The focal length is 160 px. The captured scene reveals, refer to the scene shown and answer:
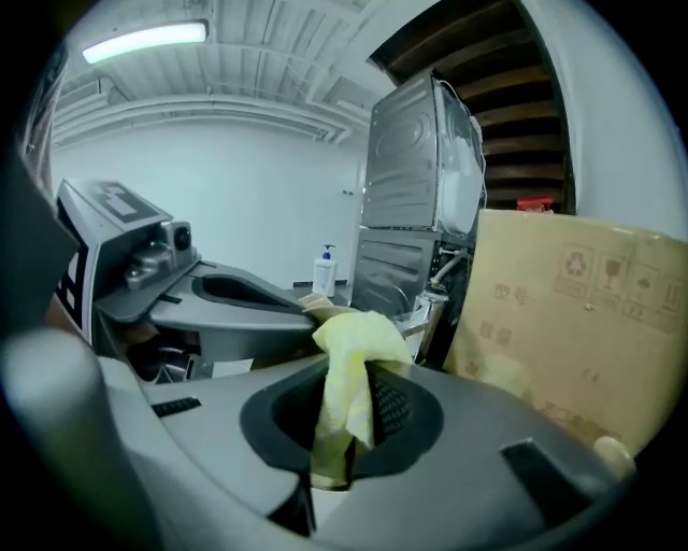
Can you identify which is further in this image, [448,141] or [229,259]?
[229,259]

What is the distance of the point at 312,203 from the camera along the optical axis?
7.007ft

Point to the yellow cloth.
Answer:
(350,367)

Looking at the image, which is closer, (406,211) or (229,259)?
(406,211)

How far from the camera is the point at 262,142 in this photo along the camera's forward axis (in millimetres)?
1594

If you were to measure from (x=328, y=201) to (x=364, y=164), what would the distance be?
3.059 feet

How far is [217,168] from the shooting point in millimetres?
1434

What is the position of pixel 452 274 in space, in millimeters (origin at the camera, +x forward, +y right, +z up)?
(623, 459, -14)

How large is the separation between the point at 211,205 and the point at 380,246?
2.013m

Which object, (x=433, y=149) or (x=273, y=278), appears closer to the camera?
(x=433, y=149)

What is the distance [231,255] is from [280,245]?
63.7 cm

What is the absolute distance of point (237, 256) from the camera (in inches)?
72.04

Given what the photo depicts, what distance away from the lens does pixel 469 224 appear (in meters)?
0.590

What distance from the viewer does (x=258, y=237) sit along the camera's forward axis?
190.4 centimetres

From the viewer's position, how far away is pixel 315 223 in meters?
2.234

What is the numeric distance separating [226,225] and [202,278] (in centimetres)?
214.2

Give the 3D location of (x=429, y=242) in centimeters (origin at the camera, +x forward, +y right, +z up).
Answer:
(57.0, 32.0, 11.0)

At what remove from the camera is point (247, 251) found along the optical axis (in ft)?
6.167
